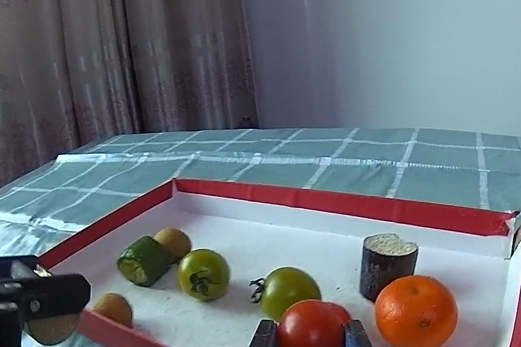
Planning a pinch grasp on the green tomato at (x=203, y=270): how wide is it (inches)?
approx. 1.3 inches
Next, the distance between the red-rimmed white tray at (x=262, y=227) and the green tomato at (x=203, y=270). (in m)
approx. 0.109 meters
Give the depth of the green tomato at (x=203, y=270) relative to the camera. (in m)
approx. 0.276 meters
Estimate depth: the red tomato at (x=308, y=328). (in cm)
approx. 13.5 centimeters
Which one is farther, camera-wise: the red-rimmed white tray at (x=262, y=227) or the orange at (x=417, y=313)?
the red-rimmed white tray
